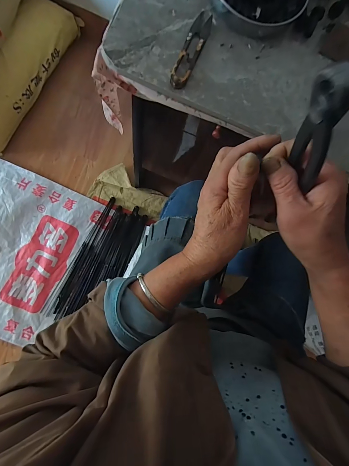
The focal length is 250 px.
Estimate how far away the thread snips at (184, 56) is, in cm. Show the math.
Edges: (210, 14), (175, 89)
Physical size ≈ 10.8 cm
Size in the image = sqrt((210 - 175)^2 + (89 - 14)^2) = 83 px
Distance = focal length * physical size / size in the image = 250 * 10.8 / 83 = 32.5 cm
